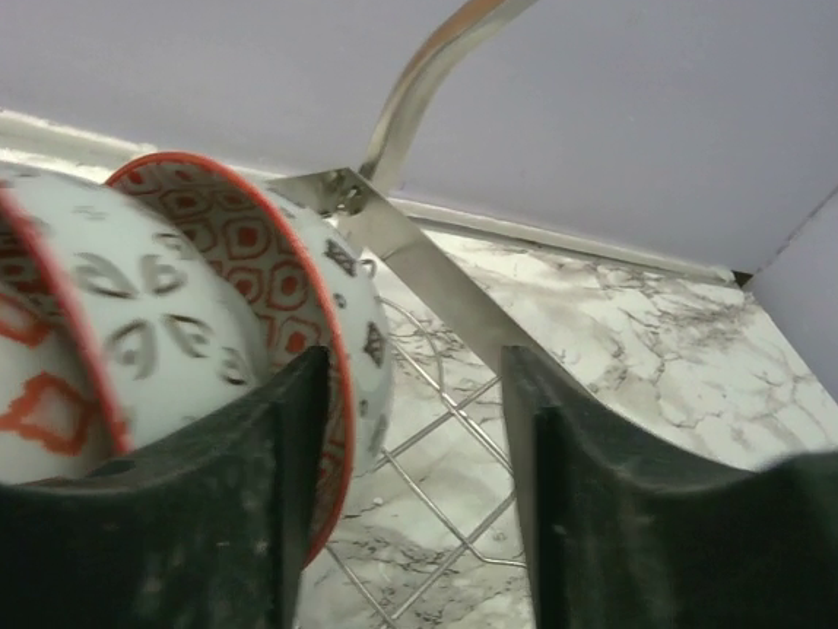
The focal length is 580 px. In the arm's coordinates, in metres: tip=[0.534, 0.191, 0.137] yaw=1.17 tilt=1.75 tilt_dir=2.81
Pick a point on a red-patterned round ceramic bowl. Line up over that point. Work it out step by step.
Red-patterned round ceramic bowl: pixel (336, 310)
Spot straight below the gripper: (310, 556)
Offset right in the picture ≈ -0.023 m (measured parallel to the ground, though from here the point appears right of the landing spot)
Offset up in the picture ≈ -0.005 m (measured parallel to the ground, though from here the point appears above the landing spot)
Picture right, in the arm's axes = (cos(yaw), sin(yaw)) = (cos(1.17), sin(1.17)) = (0.390, 0.921)
Picture up, in the arm's axes = (-sin(yaw), cos(yaw)) = (-0.921, 0.390)
Move = offset right · picture right + offset up · picture up = -0.023 · (0.390, 0.921) + (-0.005) · (-0.921, 0.390) = (-0.004, -0.023) m
Goal = tip + move = (0.534, 0.191) + (-0.004, -0.023) = (0.530, 0.168) m
Distance to move = √((-0.004)² + (-0.023)²) = 0.023 m
Lined up before moving (within 0.02 m)? 0.023 ≥ 0.02, so no
